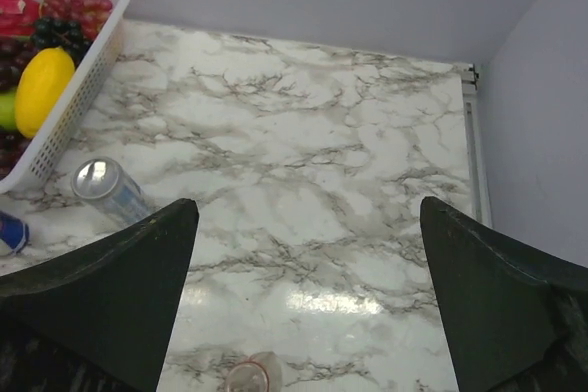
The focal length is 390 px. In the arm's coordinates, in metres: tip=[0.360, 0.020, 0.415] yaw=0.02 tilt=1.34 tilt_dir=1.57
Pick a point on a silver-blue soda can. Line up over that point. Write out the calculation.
Silver-blue soda can: pixel (101, 182)
Going straight down, the gripper lands at: (285, 308)
Offset right in the image ≈ -0.199 m
Offset up in the image ≈ 0.110 m
Image right, in the arm's axes = (cos(yaw), sin(yaw)) = (cos(0.02), sin(0.02)) = (1.000, 0.020)
Image up, in the arm's axes = (-sin(yaw), cos(yaw)) = (-0.020, 1.000)
Move = offset right · image right + offset up · image up = -0.199 · (1.000, 0.020) + 0.110 · (-0.020, 1.000) = (-0.201, 0.106) m
New position = tip + move = (0.360, 0.020) + (-0.201, 0.106) = (0.159, 0.126) m
Distance to move = √((-0.201)² + 0.106²) = 0.227 m
Lined up to begin with (within 0.02 m)? 0.227 ≥ 0.02, so no
